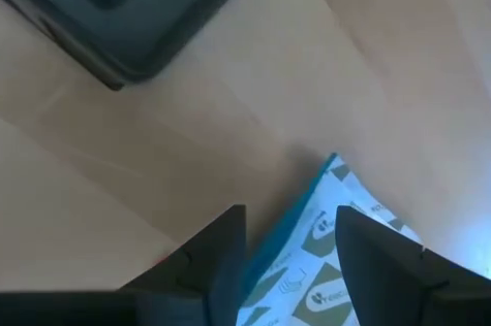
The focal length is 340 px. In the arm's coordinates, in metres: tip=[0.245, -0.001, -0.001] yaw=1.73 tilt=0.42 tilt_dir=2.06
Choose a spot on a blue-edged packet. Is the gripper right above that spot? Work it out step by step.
Blue-edged packet: at (314, 279)
Going straight down, the gripper lands at: (286, 213)
Error right in the picture ≈ 0.011 m
Error up in the picture ≈ -0.026 m
Picture right, in the arm's axes = (cos(yaw), sin(yaw)) = (cos(1.73), sin(1.73)) = (-0.159, 0.987)
Picture up, in the arm's axes = (-sin(yaw), cos(yaw)) = (-0.987, -0.159)
Move = error right × picture right + error up × picture up = 0.011 × (-0.159, 0.987) + (-0.026) × (-0.987, -0.159) = (0.024, 0.015) m
Goal = tip + move = (0.245, -0.001) + (0.024, 0.015) = (0.269, 0.014) m
Length of the move = √(0.024² + 0.015²) = 0.028 m
Lined up (within 0.02 m)? 0.028 ≥ 0.02, so no
